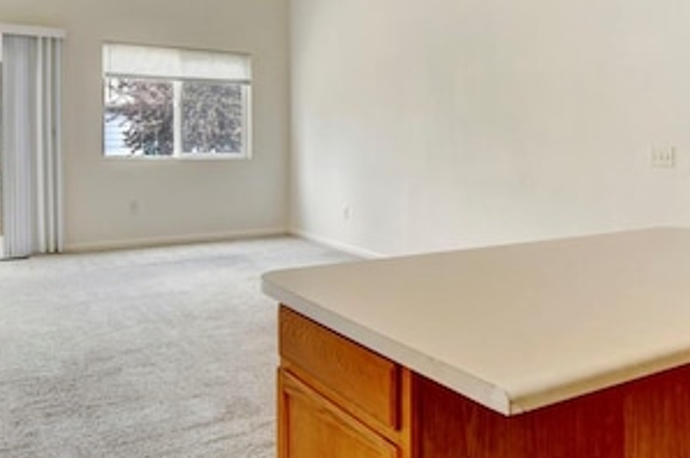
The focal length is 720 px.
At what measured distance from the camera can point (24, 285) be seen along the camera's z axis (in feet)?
20.2

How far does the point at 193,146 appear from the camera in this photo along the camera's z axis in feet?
26.9

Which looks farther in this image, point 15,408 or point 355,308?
point 15,408

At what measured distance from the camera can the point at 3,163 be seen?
7248 mm

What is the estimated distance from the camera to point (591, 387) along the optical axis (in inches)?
44.0

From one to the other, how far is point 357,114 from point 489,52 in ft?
6.98

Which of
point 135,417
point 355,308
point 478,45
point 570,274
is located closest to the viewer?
point 355,308

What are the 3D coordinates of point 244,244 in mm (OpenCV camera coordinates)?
(-1020, 131, 8026)

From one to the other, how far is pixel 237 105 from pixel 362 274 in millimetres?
6785

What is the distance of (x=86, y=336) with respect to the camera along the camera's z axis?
15.3 feet

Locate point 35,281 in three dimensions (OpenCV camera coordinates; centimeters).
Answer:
(-239, 38, 631)

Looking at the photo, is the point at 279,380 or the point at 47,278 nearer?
the point at 279,380

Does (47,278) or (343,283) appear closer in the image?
(343,283)

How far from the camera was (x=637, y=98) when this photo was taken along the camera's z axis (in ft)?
12.7

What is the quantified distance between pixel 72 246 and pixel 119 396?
4.35m

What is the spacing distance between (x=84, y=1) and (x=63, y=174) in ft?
5.58

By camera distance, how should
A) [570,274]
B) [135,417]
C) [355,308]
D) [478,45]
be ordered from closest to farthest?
1. [355,308]
2. [570,274]
3. [135,417]
4. [478,45]

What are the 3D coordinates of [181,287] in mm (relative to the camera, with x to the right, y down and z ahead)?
(-1208, 427, 5917)

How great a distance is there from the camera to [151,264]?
694 cm

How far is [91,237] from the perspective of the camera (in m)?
7.74

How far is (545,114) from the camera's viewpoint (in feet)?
15.3

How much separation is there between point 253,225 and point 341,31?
8.27ft

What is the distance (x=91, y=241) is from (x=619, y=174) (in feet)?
18.0
